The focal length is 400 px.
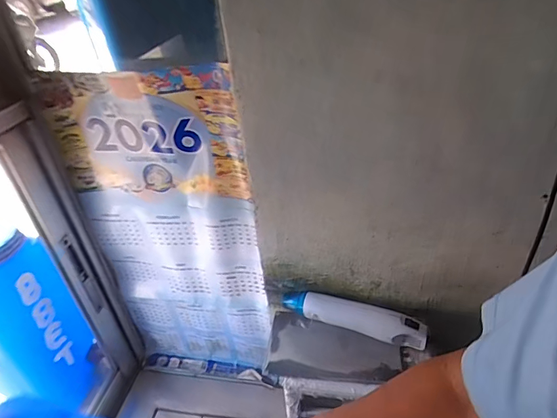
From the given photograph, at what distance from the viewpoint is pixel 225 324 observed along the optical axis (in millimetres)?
816

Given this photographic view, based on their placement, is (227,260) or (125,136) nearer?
(125,136)

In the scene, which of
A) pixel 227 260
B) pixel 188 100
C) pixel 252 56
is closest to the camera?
pixel 252 56

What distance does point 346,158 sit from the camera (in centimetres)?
51.6

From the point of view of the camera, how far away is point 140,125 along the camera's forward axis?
58.6 centimetres

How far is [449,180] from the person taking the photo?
1.692ft

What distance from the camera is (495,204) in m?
0.52

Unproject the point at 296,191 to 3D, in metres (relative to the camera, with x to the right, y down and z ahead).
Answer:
(0.025, -0.025, 0.551)

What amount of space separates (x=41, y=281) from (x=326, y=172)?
56.7cm

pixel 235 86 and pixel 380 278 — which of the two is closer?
pixel 235 86

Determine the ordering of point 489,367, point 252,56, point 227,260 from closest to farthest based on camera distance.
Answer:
point 489,367, point 252,56, point 227,260

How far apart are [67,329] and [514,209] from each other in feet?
2.65

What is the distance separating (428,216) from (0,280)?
705 millimetres

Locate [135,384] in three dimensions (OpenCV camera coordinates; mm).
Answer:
(-321, 395, 890)

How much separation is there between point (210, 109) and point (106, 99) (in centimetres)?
15.9

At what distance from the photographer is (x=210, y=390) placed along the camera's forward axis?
2.840ft

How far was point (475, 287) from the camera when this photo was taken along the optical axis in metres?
0.60

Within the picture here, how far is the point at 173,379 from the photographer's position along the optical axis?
891mm

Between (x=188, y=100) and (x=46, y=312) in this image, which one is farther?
(x=46, y=312)

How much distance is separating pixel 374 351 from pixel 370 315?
2.13 inches

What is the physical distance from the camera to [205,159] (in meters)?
0.60

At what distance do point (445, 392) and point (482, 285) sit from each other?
0.849ft

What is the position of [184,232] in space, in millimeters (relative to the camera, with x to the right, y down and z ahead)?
(-162, 41, 685)
